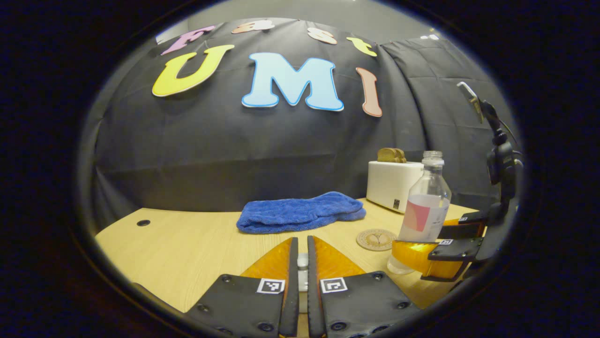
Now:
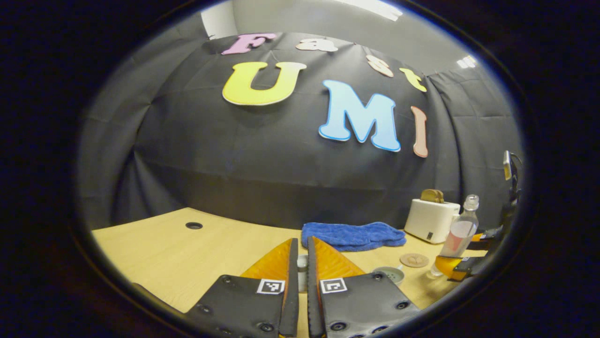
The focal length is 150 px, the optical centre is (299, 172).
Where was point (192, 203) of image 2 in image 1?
[145, 203]
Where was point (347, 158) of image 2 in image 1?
[279, 124]
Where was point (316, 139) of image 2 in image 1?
[241, 111]
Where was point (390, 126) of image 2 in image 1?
[328, 86]
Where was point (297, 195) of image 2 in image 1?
[229, 174]
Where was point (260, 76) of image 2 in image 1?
[187, 65]
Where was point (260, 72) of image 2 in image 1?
[188, 62]
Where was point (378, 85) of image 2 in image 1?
[317, 52]
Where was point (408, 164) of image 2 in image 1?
[358, 124]
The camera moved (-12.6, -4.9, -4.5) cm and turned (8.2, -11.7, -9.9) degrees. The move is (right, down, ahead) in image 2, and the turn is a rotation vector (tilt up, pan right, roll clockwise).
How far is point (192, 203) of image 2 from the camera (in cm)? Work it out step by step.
Match in image 1: (145, 203)
Lens distortion: too large to triangulate
Estimated depth ≈ 50.2 cm
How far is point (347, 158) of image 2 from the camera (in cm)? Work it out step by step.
Match in image 1: (279, 124)
Lens distortion: too large to triangulate
Estimated depth ≈ 54.2 cm
